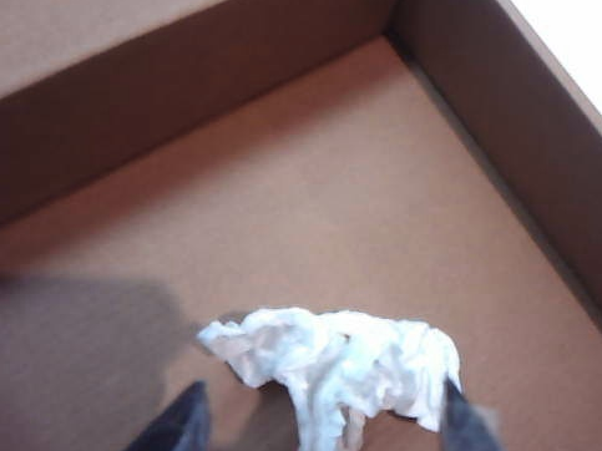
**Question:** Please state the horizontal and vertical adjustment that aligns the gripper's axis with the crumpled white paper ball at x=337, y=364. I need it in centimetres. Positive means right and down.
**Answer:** -0.3, 4.1

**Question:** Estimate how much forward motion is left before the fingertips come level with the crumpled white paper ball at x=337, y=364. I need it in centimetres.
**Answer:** 4.6

